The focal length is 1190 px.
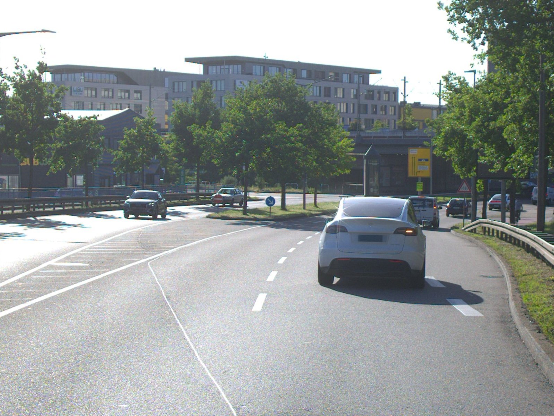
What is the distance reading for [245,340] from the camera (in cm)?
1304

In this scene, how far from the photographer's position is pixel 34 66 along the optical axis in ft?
200

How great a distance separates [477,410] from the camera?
9012 millimetres

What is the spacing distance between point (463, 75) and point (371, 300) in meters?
52.8

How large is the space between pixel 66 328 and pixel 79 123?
160 feet

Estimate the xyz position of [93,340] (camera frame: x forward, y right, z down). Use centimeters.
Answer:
(1271, -196, 141)

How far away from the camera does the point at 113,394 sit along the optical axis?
371 inches

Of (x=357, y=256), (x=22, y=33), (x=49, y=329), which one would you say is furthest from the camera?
(x=22, y=33)

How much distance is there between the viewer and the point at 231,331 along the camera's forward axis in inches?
558

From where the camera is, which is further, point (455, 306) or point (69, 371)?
point (455, 306)

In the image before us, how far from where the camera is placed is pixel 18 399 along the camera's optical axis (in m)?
8.95

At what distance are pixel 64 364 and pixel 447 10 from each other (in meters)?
15.6

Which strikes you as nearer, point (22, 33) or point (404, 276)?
point (404, 276)

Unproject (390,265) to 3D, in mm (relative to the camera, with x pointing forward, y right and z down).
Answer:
(19885, 1894, 955)

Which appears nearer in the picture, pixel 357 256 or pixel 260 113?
pixel 357 256

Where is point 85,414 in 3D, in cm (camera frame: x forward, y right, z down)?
(838, -136, 144)

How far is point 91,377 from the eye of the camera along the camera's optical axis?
10.2m

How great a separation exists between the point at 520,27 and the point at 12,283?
1080 centimetres

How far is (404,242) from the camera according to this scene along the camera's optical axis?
20.0 m

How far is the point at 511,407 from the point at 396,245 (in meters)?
10.8

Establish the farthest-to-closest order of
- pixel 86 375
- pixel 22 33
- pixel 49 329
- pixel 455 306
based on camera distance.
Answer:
pixel 22 33, pixel 455 306, pixel 49 329, pixel 86 375

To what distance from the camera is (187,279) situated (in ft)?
74.4

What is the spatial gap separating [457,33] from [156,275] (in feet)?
26.3
